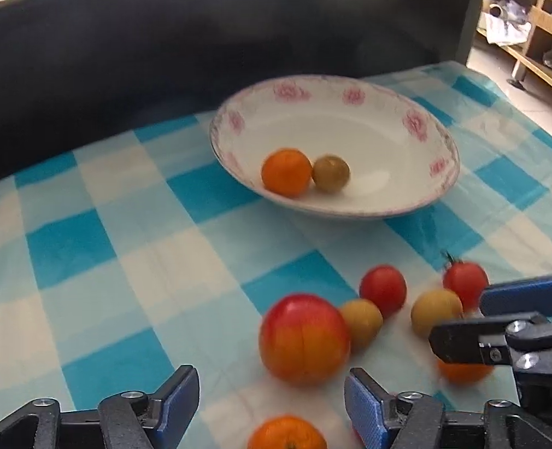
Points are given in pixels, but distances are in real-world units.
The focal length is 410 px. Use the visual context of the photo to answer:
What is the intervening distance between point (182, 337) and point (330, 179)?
0.458ft

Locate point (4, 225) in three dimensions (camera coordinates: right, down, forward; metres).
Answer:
(-0.202, -0.006, 0.257)

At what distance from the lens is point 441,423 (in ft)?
0.267

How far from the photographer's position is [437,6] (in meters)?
0.394

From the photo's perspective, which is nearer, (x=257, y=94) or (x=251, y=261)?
(x=251, y=261)

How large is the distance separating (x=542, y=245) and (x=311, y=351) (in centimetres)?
21.7

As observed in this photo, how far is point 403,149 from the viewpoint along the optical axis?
32.1 centimetres

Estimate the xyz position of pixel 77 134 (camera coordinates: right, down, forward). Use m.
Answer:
(-0.173, -0.085, 0.326)

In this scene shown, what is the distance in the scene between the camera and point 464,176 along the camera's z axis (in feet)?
1.043

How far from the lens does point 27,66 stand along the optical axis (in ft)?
0.900

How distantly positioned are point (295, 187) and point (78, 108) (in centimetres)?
20.4

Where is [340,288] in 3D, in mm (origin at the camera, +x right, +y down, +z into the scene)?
(38, 37, 237)

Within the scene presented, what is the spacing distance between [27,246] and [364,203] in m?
0.236

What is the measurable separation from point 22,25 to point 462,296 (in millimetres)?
371

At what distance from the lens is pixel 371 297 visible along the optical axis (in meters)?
0.214

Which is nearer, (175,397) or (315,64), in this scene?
(175,397)

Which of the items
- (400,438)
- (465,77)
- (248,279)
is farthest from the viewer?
(465,77)

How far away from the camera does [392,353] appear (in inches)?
8.17

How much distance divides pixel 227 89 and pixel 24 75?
18.5 cm

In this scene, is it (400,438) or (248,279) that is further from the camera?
(248,279)

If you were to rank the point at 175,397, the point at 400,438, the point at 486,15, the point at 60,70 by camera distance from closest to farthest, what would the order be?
the point at 400,438
the point at 175,397
the point at 60,70
the point at 486,15

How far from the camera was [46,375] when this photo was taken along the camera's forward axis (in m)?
0.181

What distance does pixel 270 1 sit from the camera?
32.6 cm
